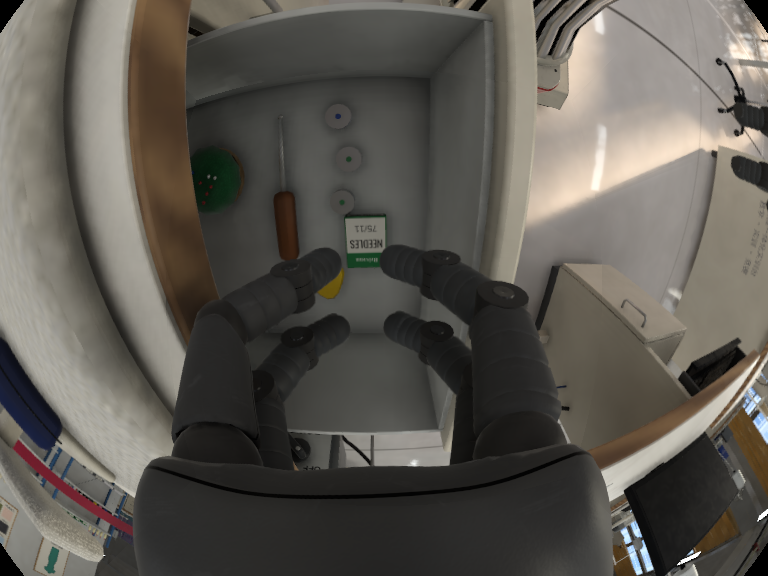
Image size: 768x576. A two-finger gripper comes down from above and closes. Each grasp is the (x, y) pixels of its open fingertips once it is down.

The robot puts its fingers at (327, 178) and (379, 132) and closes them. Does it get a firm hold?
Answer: No

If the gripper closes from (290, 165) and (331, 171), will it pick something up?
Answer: No

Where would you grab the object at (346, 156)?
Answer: [[339, 139], [359, 178]]

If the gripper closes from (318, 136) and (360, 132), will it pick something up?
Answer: No

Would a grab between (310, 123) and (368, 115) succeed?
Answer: Yes

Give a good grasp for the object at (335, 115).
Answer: [[312, 119], [366, 115]]

